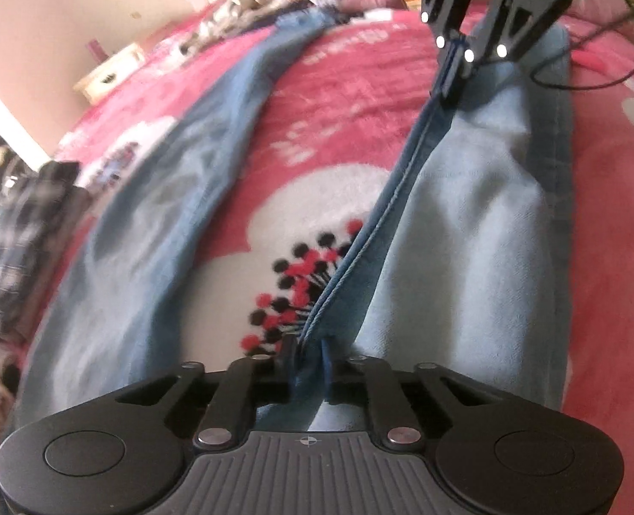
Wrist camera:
Identify whichever of the jeans near (471, 227) and the surface at (324, 262) lies farther from the camera.

the surface at (324, 262)

Identify whichever of the surface at (139, 90) and the surface at (139, 22) lies farther from the camera.

the surface at (139, 22)

Identify whichever of the surface at (341, 394) and the surface at (137, 114) lies farther from the camera.

the surface at (137, 114)

